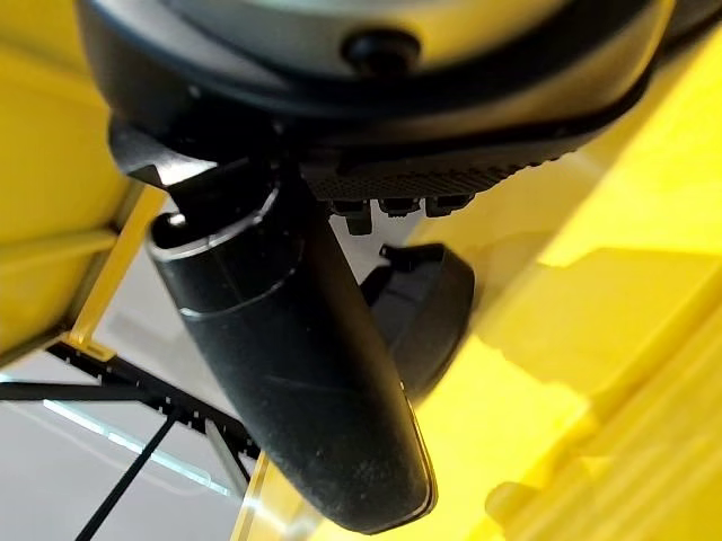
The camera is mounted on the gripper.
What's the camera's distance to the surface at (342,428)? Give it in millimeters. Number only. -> 72
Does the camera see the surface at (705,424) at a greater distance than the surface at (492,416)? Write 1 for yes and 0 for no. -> 0
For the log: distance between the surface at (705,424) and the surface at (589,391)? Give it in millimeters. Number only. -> 35
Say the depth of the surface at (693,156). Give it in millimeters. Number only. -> 155
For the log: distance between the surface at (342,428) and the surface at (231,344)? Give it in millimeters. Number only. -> 30
